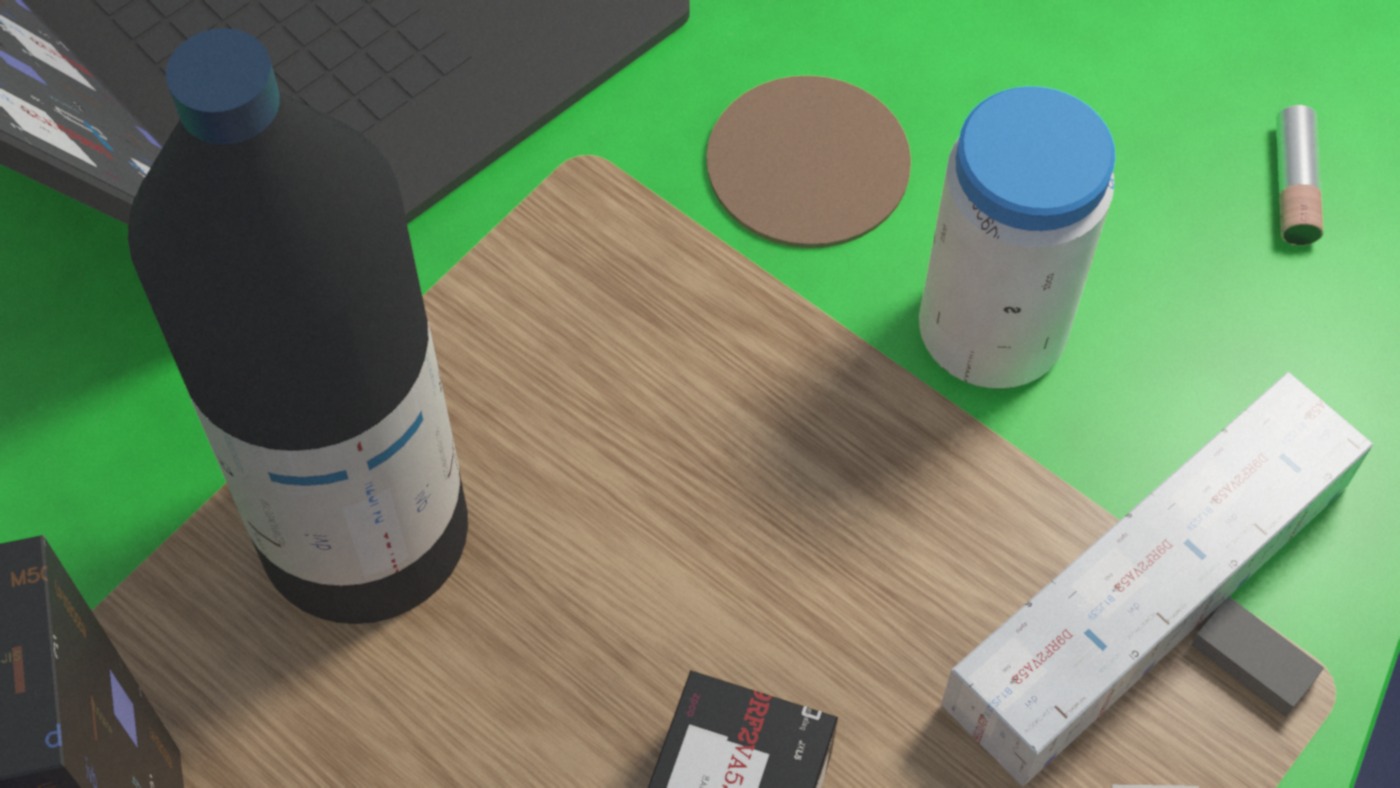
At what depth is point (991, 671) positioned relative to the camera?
81.5 cm

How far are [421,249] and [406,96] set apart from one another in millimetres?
77

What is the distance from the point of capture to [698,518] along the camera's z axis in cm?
89.0

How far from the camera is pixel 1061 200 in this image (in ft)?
2.631

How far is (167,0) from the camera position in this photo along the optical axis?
1.004 meters

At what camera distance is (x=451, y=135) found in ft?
3.179

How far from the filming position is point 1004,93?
32.50 inches

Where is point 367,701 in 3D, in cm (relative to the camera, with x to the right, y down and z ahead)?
(-13.3, 12.3, 85.0)

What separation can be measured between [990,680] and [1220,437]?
14.5 cm

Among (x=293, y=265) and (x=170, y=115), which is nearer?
(x=293, y=265)

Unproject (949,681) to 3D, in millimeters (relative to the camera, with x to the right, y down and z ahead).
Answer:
(97, 112, 826)

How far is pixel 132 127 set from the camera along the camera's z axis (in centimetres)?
94.0

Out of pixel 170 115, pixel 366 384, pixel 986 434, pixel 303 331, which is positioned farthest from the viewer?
pixel 170 115

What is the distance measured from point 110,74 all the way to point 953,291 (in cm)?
40.8

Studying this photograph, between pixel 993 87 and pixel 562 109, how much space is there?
20.2 cm

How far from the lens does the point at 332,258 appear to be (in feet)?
2.158

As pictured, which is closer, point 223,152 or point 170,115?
point 223,152
